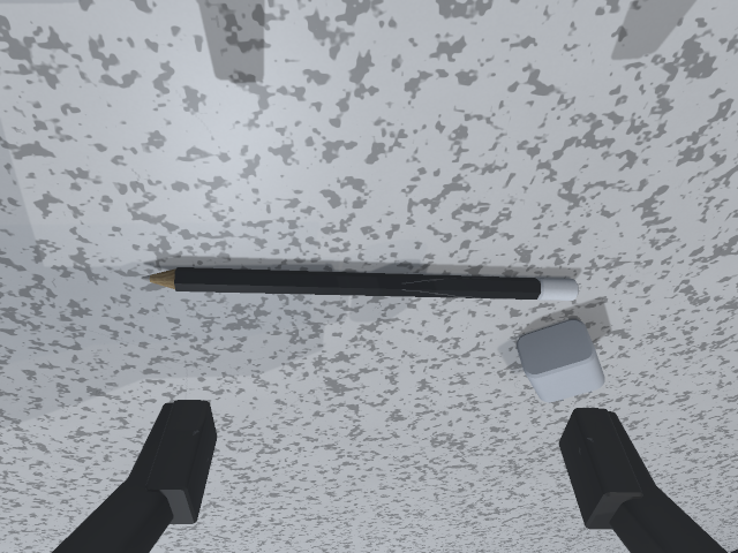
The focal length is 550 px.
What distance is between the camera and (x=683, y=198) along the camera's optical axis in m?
0.174

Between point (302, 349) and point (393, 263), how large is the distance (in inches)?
2.39

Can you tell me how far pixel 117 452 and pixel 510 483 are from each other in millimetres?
247

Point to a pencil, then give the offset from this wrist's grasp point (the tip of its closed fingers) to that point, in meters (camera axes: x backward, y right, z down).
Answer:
[363,283], offset (-0.063, -0.007, -0.030)

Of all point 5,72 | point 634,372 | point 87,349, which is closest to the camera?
point 5,72

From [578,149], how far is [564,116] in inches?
0.51

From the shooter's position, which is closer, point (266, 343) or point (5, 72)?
point (5, 72)

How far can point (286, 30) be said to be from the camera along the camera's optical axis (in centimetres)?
12.2

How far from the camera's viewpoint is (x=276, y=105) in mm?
136

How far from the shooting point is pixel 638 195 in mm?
171

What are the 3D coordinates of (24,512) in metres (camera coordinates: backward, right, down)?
(-0.331, -0.209, 0.143)

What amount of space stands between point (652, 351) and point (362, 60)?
0.196 m

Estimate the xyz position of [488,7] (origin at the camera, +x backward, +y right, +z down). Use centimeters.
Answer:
(-12.2, 2.7, -6.0)

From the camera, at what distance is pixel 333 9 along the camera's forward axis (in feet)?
0.391

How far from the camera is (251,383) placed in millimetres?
238

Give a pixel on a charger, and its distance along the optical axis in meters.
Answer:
(560,361), 0.212 meters

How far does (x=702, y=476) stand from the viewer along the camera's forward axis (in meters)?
0.394

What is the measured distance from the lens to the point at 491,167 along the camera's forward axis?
0.515 ft
